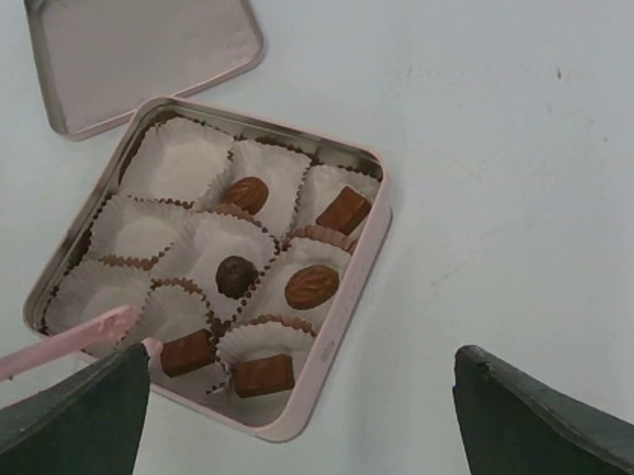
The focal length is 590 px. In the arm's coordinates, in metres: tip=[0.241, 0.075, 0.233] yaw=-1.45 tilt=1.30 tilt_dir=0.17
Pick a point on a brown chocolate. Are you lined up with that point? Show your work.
Brown chocolate: at (345, 214)
Spot straight below the gripper: (370, 461)
Error right in the picture ≈ -0.006 m
Error up in the picture ≈ 0.150 m
Picture right, in the arm's axes = (cos(yaw), sin(yaw)) = (cos(-1.45), sin(-1.45)) = (0.121, -0.993)
Picture up, in the arm's axes = (-sin(yaw), cos(yaw)) = (0.993, 0.121)
Move = error right × picture right + error up × picture up = -0.006 × (0.121, -0.993) + 0.150 × (0.993, 0.121) = (0.148, 0.024) m
Goal = tip + move = (0.241, 0.075) + (0.148, 0.024) = (0.389, 0.099) m
Length of the move = √(0.148² + 0.024²) = 0.150 m
Lined up (within 0.02 m)? 0.150 ≥ 0.02, so no
